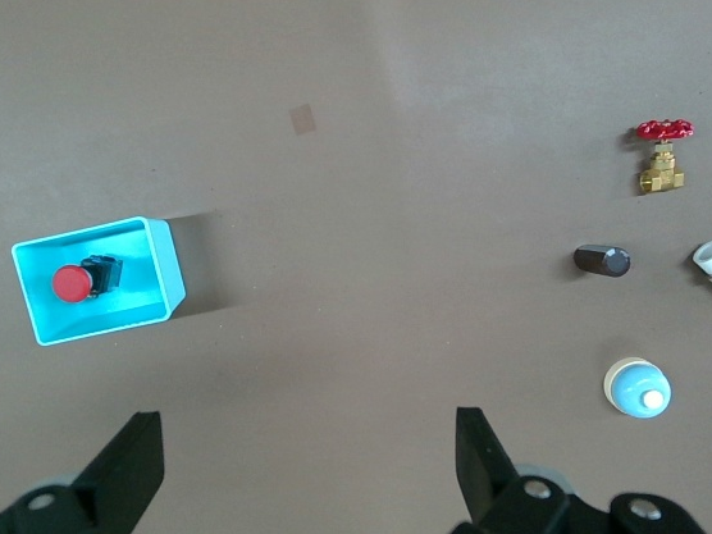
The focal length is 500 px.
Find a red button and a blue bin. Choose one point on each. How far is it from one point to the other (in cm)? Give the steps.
Red button: pixel (73, 279), depth ≈ 49.0 cm
Blue bin: pixel (59, 316), depth ≈ 53.5 cm
Difference across the image ≈ 6.0 cm
Depth difference = 53.5 - 49.0 = 4.5 cm
Straight-line distance = sqrt(difference across the image^2 + depth difference^2) = sqrt(6.0^2 + 4.5^2) = 7.5 cm
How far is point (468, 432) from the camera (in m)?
0.134
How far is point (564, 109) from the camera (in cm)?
53.6
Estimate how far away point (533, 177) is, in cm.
54.4
